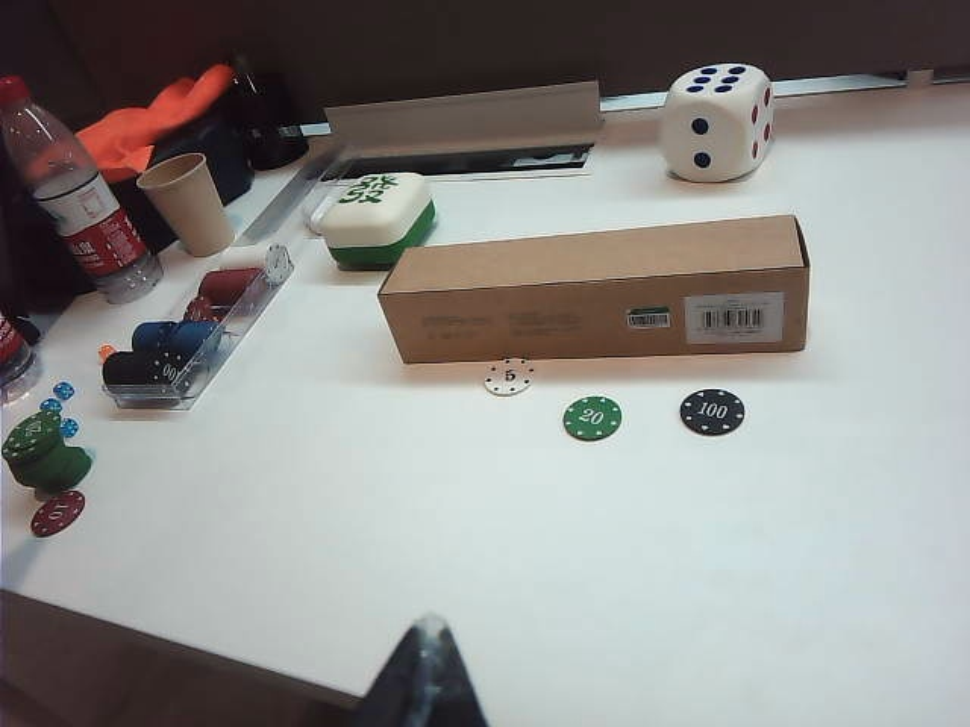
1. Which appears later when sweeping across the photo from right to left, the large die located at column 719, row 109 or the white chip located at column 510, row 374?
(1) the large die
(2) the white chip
(2)
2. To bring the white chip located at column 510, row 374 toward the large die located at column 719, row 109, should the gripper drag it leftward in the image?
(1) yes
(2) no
(2)
